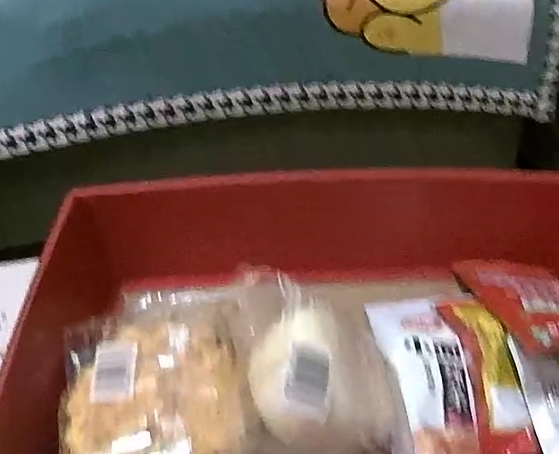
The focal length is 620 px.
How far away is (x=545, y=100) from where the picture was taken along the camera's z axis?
0.566 m

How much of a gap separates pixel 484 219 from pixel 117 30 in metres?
0.336

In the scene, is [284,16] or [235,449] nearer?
[235,449]

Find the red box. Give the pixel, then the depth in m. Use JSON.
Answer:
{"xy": [321, 212], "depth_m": 0.322}

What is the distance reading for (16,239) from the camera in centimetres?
58.0

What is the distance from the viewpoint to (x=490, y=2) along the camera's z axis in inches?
20.14

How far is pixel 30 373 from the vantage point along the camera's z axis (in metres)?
0.235

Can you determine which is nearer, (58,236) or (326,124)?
(58,236)

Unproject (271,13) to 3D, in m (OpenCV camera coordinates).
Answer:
(-0.008, -0.183, 0.501)

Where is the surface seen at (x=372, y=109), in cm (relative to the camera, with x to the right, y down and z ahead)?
(8.5, -11.1, 56.5)

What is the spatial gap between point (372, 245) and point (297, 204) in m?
0.049

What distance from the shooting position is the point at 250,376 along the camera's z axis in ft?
0.705

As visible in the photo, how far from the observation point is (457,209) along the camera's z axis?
0.321 meters

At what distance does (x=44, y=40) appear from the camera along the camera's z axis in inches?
18.85

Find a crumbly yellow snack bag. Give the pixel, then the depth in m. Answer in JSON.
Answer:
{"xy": [153, 398], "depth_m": 0.215}

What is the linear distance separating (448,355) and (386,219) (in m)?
0.086

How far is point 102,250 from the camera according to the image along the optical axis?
32.9 cm

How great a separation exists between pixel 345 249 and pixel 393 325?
6.0 cm

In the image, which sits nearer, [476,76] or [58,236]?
[58,236]

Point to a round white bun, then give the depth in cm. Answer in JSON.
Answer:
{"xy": [298, 369], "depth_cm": 20.1}
